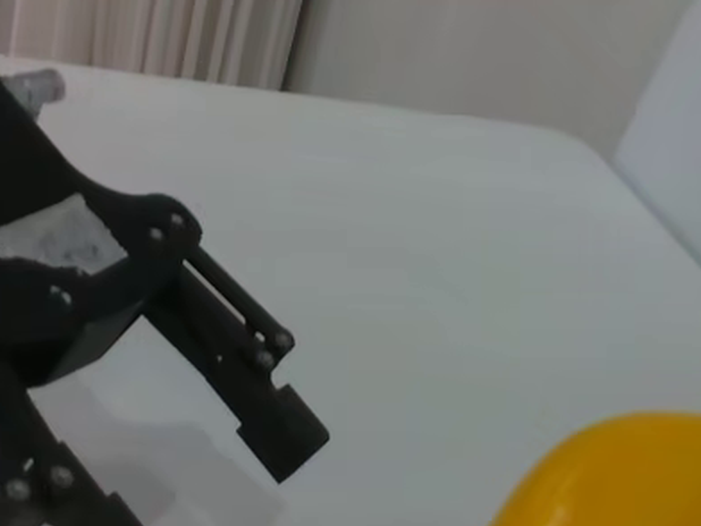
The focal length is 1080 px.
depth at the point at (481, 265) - 539 mm
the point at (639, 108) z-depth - 727 mm
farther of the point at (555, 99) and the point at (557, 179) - The point at (555, 99)
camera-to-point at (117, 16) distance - 2027 mm
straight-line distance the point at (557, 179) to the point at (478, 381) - 226 mm
